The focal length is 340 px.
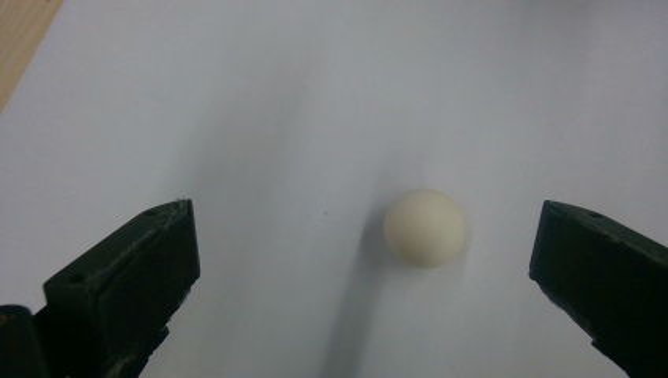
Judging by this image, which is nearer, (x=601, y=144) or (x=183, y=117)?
(x=601, y=144)

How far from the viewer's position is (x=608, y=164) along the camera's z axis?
19.6 centimetres

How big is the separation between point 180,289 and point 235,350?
0.14m

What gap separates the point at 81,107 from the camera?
0.25 m

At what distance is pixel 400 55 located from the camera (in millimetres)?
230

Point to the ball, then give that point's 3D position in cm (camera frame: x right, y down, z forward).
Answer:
(424, 229), at (4.2, 1.9, 16.0)

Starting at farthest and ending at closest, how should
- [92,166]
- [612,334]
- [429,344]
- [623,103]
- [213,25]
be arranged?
[213,25], [92,166], [623,103], [429,344], [612,334]

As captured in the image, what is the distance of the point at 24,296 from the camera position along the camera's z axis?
0.21 meters

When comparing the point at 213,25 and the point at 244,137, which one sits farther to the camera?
the point at 213,25

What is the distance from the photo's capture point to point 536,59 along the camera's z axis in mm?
219

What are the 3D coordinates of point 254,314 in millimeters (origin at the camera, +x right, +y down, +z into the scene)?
(-46, 72, 196)

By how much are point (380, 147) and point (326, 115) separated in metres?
0.04

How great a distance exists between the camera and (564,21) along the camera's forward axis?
0.22 meters

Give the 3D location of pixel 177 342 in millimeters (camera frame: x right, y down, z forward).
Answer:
(-91, 89, 197)

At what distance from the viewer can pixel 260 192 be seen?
215 mm

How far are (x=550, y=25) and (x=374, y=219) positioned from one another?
17.4 cm

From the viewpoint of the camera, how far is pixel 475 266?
19.0 centimetres

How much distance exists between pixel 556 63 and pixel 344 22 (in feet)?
0.47
